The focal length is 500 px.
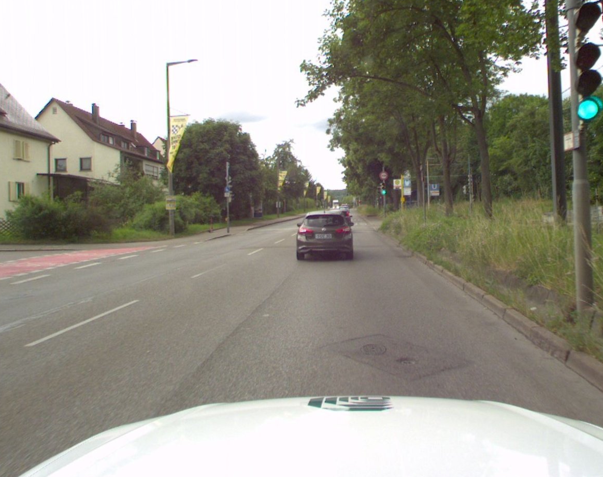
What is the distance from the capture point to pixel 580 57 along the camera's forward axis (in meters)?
5.13

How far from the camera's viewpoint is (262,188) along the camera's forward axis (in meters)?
59.1

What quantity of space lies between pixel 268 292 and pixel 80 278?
22.3ft

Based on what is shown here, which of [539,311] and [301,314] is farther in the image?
[301,314]

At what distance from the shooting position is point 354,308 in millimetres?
7773

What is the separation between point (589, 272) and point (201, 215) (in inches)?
1563

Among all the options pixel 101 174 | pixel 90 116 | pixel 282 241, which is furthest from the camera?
pixel 90 116

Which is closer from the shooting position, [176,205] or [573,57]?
[573,57]

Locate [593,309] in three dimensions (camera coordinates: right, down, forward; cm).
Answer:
(294, 70, 487)

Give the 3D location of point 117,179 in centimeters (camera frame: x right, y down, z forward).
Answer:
(-1425, -461, 4054)

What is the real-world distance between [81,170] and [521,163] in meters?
43.7

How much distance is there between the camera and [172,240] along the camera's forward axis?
30747 mm

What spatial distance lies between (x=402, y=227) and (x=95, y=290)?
50.9 feet

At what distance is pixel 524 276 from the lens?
24.8ft

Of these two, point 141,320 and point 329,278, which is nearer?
point 141,320

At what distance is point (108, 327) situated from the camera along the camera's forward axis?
7.11 m

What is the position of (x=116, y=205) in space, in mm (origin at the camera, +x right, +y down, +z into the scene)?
(-13137, -2389, 37264)

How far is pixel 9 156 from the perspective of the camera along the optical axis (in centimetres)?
3540

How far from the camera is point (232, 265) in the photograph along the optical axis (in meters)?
14.7

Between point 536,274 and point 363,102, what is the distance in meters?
18.3

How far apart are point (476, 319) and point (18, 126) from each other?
1504 inches

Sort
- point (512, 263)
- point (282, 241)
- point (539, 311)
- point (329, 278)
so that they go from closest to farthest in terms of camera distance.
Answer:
point (539, 311) → point (512, 263) → point (329, 278) → point (282, 241)

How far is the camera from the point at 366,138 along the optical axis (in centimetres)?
2992
